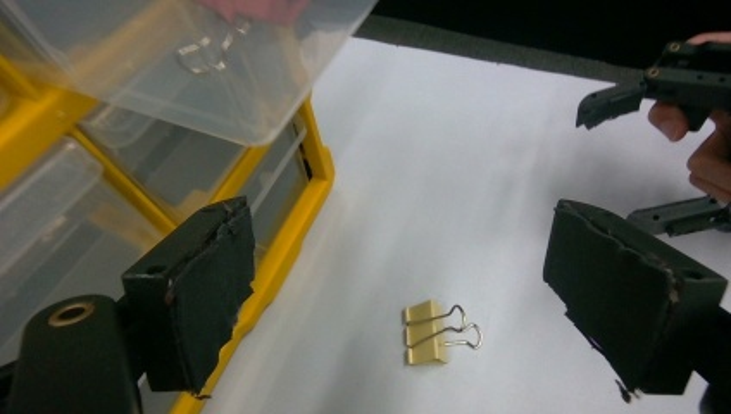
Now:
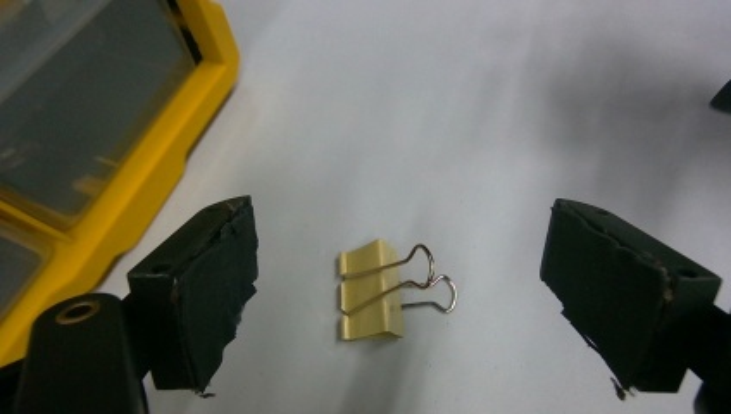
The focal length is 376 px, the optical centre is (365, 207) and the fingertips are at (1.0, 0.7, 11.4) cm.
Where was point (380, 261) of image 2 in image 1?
[432, 314]
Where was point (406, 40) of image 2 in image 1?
[445, 154]
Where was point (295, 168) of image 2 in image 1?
[372, 249]
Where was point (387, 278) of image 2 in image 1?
[436, 325]
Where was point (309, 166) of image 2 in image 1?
[382, 248]
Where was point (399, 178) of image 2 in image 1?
[443, 257]
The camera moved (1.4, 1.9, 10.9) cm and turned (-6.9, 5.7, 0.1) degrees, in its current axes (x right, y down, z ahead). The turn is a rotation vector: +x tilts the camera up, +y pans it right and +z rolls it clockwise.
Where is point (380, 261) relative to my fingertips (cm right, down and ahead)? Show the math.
Match in image 1: (432, 314)
Lens distortion: small
Corrected for the turn = (432, 314) rotated by (6.9, -5.7, -0.1) degrees = (393, 265)
Parallax in x = 393 - 380 = 13 px
Pixels from centre = 393 - 365 = 28 px
Depth = (focal length · move right - pixels from centre · move ahead) / parallax = (376 · 1.4 - 28 · 10.9) / 13 = (526.4 - 305.2) / 13 = 221.2 / 13 = 17.0 cm
Right of the camera = (x - centre x) · depth / focal length = (380 - 365) · 17.0 / 376 = 0.7 cm
Down from the camera = (y - centre y) · depth / focal length = (261 - 207) · 17.0 / 376 = 2.4 cm
Offset = (right, down, depth) - fingertips = (0.7, 2.4, 17.0) - (1.0, 0.7, 11.4) = (-0.3, 1.7, 5.6) cm
Between the fingers? no
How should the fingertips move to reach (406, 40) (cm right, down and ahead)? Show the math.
Match in image 1: (445, 154)
Lens distortion: small
Corrected for the turn = (445, 154) rotated by (6.9, -5.7, -0.1) degrees = (408, 108)
Parallax in y = 108 - 40 = 68 px
Pixels from centre = 108 - 207 = -99 px
Depth = (focal length · move down - pixels from centre · move ahead) / parallax = (376 · 1.9 - (-99) · 10.9) / 68 = (714.4 - (-1079.1)) / 68 = 1793.5 / 68 = 26.4 cm
Right of the camera = (x - centre x) · depth / focal length = (406 - 365) · 26.4 / 376 = 2.9 cm
Down from the camera = (y - centre y) · depth / focal length = (40 - 207) · 26.4 / 376 = -11.7 cm
Offset = (right, down, depth) - fingertips = (2.9, -11.7, 26.4) - (1.0, 0.7, 11.4) = (1.9, -12.4, 15.0) cm
Between the fingers? no
